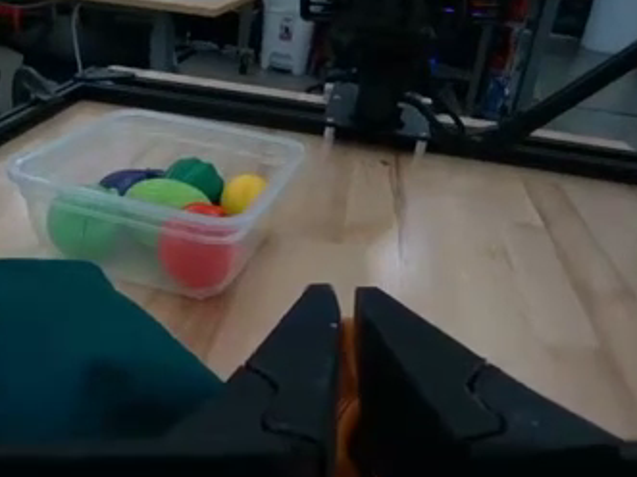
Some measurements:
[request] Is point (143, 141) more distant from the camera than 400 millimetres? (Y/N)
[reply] Y
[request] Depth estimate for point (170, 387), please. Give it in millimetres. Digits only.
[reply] 256
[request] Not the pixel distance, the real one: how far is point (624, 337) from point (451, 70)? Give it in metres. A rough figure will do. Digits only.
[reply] 3.44
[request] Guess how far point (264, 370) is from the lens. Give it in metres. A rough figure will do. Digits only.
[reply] 0.07
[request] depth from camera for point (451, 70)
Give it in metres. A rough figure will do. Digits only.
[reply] 3.66
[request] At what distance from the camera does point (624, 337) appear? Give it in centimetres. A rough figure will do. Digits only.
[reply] 44
